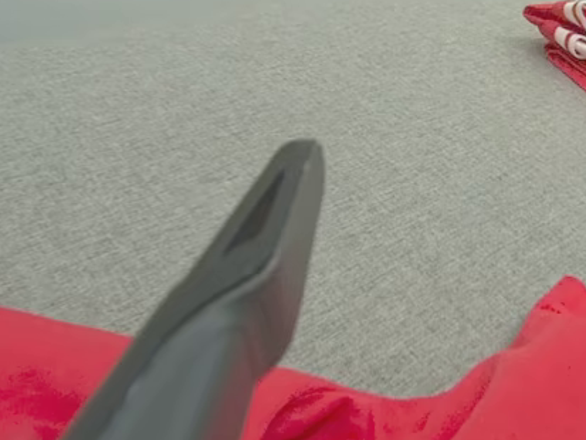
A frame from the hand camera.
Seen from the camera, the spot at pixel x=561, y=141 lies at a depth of 0.34m.
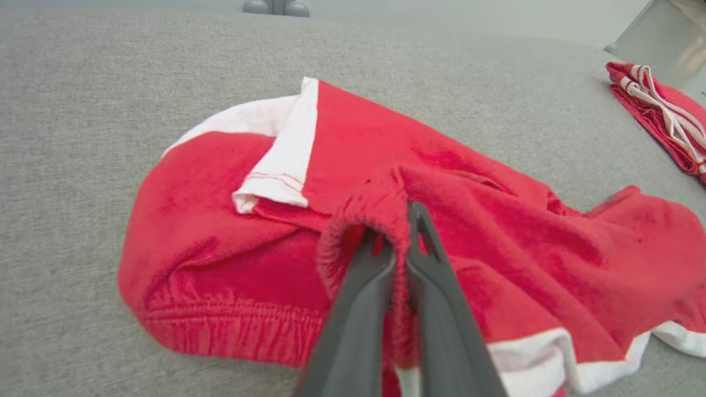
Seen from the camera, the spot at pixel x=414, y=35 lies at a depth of 0.34m.
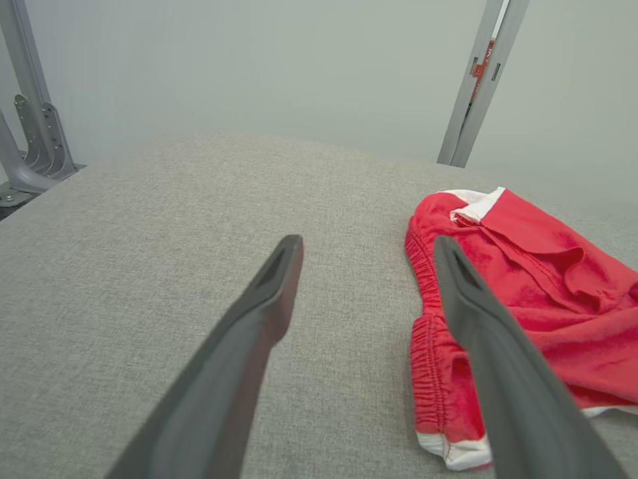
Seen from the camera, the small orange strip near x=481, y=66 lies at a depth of 0.64m.
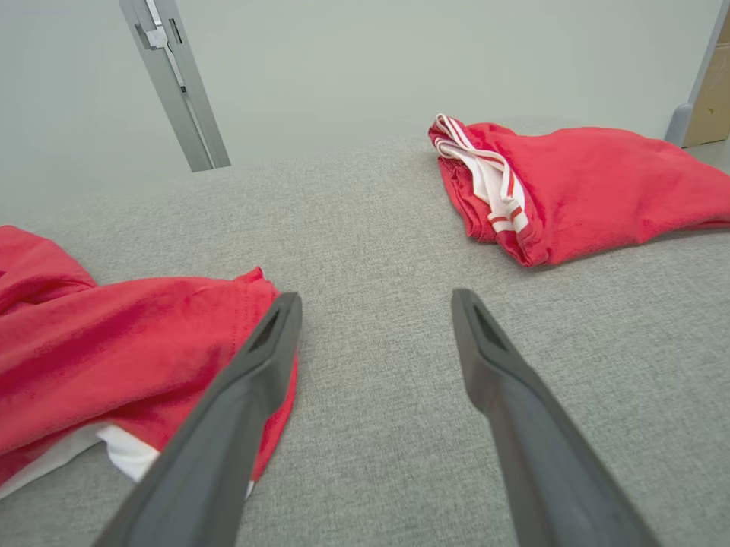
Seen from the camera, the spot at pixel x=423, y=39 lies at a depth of 0.63m.
